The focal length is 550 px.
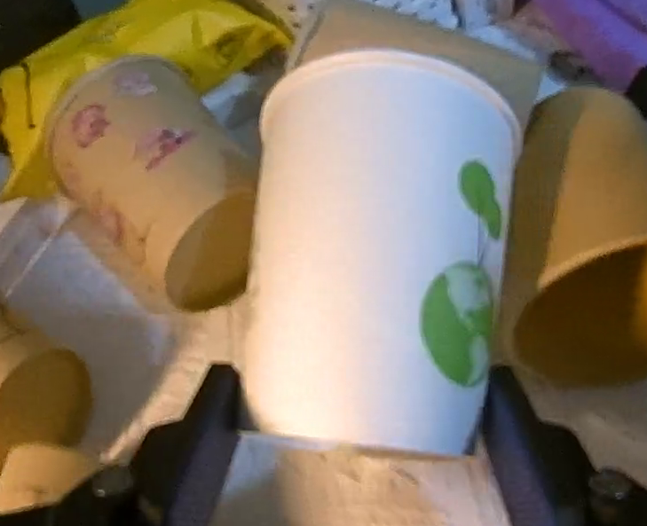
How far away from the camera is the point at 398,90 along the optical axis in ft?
0.353

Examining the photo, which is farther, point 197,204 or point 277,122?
point 197,204

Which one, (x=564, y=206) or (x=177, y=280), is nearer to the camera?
(x=564, y=206)

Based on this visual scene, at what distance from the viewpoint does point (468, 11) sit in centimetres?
26.2

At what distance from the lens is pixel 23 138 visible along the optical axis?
8.12 inches

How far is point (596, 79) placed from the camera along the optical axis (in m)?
0.229

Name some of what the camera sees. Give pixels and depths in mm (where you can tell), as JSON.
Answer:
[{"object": "plain brown cup", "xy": [619, 247]}, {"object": "yellow bag", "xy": [148, 43], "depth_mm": 212}, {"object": "white paper cup", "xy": [374, 247], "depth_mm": 101}]

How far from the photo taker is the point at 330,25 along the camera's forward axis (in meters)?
0.182

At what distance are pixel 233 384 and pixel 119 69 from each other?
13.9 cm

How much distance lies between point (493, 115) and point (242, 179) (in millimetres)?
85

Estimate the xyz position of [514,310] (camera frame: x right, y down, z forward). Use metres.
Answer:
(0.049, 0.012, 0.133)

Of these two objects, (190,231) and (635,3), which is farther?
(635,3)

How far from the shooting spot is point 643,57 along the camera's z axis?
0.678 ft

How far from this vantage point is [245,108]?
23.6 centimetres

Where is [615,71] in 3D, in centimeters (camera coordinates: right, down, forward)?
(13.2, -8.7, 21.2)

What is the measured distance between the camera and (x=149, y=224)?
0.545 ft

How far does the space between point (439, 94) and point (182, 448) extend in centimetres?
8.6

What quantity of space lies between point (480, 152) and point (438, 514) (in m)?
0.102
